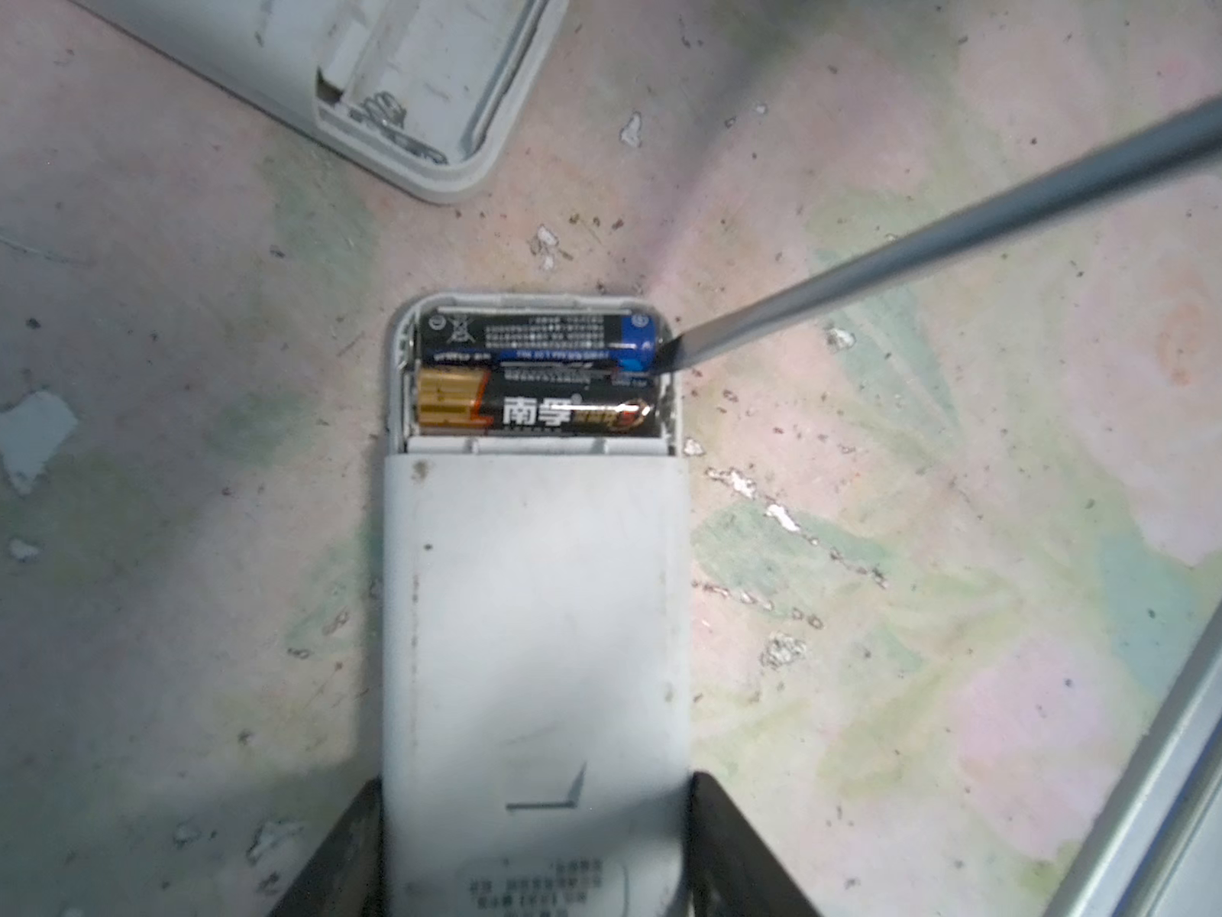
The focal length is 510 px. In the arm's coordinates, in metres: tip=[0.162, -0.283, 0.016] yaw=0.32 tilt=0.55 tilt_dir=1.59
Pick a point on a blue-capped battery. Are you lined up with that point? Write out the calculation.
Blue-capped battery: pixel (537, 333)
Where the gripper would land: (531, 800)
Error right in the image ≈ 0.001 m
Error up in the image ≈ 0.079 m
Image right, in the arm's axes = (cos(yaw), sin(yaw)) = (cos(0.32), sin(0.32)) = (0.949, 0.315)
Image up, in the arm's axes = (-sin(yaw), cos(yaw)) = (-0.315, 0.949)
Move = error right * image right + error up * image up = 0.001 * (0.949, 0.315) + 0.079 * (-0.315, 0.949) = (-0.024, 0.075) m
Target = tip + move = (0.162, -0.283) + (-0.024, 0.075) = (0.138, -0.208) m
Length of the move = sqrt((-0.024)^2 + 0.075^2) = 0.079 m
Lined up (within 0.02 m)? 0.079 >= 0.02, so no
